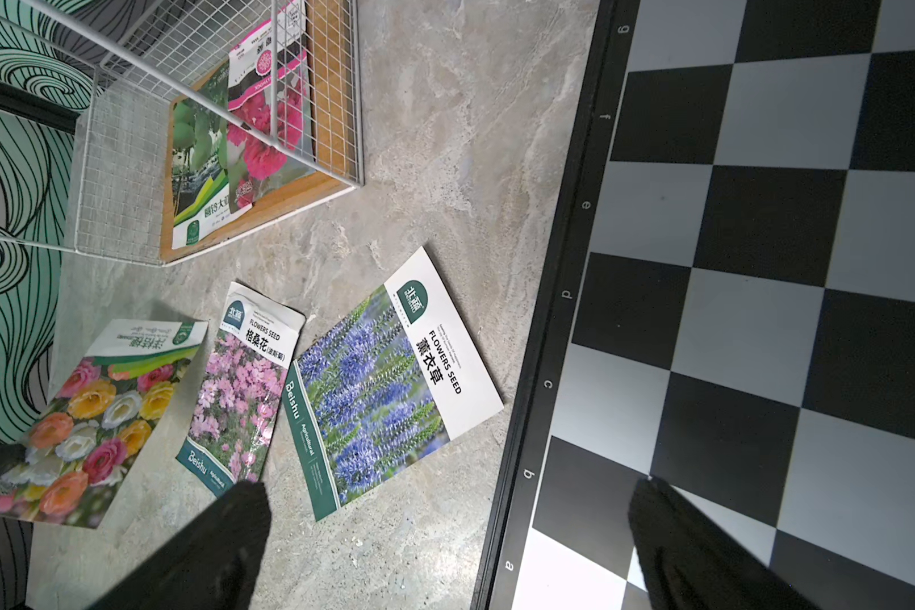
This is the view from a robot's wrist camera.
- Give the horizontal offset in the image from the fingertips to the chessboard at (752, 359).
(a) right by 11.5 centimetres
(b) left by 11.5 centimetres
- a
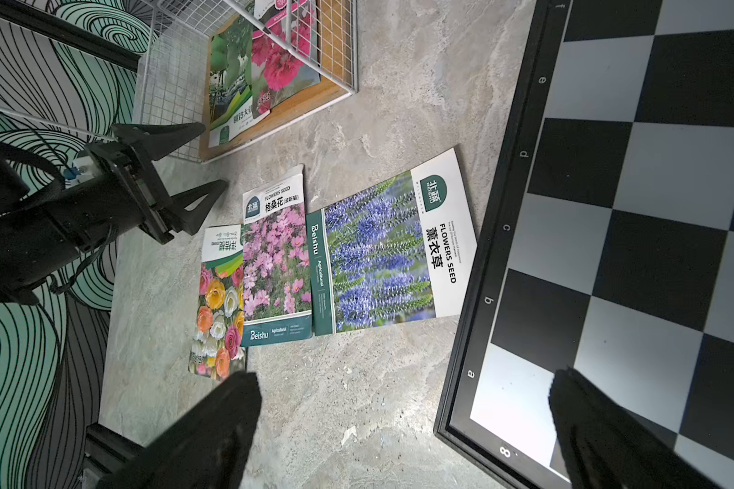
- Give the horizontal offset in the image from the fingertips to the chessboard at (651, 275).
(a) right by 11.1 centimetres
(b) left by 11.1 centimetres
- a
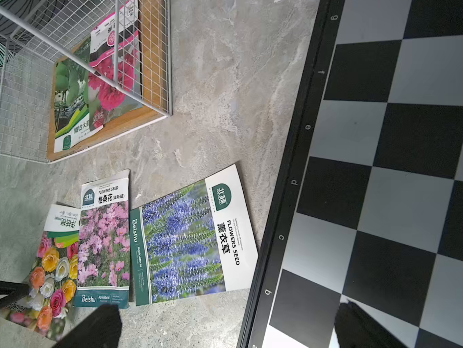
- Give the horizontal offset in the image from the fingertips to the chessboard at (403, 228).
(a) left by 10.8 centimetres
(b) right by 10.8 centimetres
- b
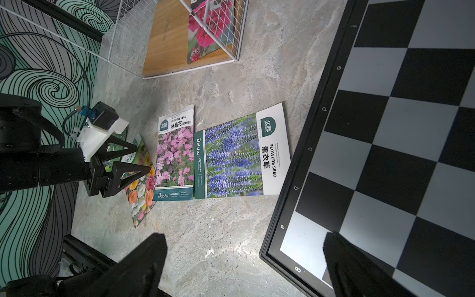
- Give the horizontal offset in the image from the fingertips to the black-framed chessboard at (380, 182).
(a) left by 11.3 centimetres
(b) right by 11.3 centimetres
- b
